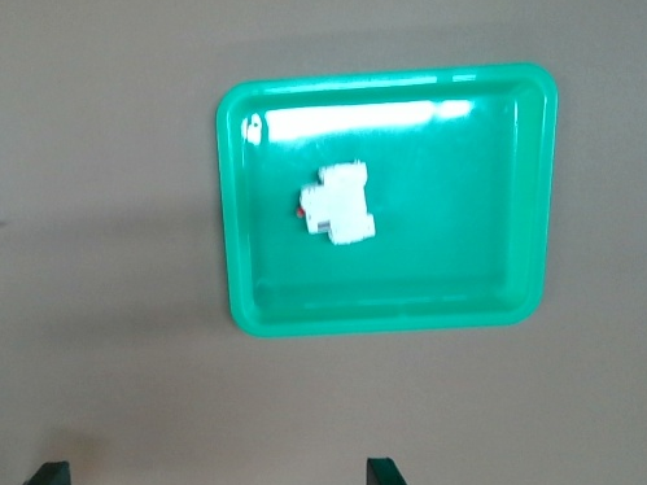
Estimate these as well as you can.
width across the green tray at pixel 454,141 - 33.5 cm
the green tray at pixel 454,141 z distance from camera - 51.7 cm
